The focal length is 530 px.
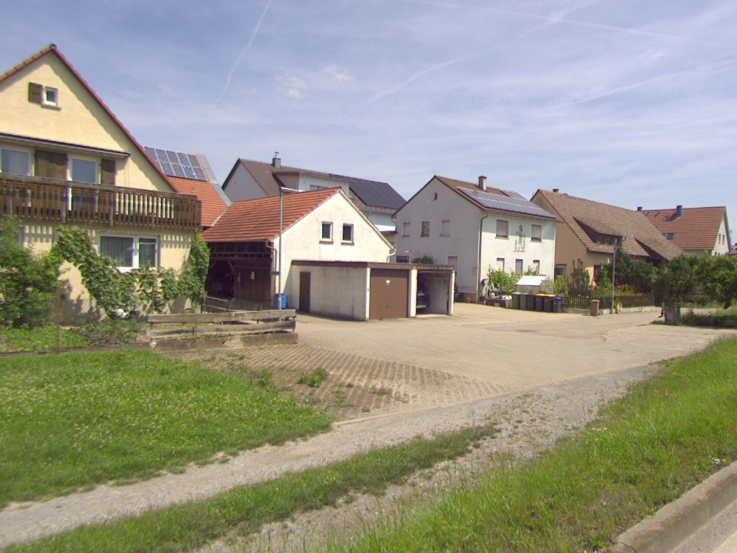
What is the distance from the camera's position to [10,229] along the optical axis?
15858 millimetres

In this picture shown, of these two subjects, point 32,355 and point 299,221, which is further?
point 299,221

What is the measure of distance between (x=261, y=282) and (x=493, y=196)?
21782mm

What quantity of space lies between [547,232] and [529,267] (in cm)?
378

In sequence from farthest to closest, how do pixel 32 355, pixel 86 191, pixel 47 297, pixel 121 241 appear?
1. pixel 121 241
2. pixel 86 191
3. pixel 47 297
4. pixel 32 355

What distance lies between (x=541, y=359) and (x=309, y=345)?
19.7ft

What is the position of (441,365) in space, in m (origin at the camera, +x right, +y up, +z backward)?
(1.59, -1.86, -11.52)

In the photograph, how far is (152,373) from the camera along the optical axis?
9.07 metres

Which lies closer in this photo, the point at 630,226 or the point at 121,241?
the point at 121,241

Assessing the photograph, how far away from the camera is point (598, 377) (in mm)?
10604

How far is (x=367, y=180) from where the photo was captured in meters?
52.5

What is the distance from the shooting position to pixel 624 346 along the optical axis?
16.0 metres

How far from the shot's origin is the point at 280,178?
43491mm

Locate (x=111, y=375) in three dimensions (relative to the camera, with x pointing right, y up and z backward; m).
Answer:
(-4.25, -1.57, -8.91)

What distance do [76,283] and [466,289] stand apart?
88.2ft

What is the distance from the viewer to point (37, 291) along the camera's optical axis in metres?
16.3

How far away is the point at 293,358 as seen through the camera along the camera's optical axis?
39.5ft

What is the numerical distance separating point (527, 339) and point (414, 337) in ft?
12.2

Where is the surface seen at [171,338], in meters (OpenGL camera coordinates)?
(-4.94, -1.51, -13.52)

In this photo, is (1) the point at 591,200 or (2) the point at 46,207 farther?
(1) the point at 591,200

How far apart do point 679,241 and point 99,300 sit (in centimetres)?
7657

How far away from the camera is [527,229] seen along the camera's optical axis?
4191cm

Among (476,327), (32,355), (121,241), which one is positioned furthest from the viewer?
(476,327)
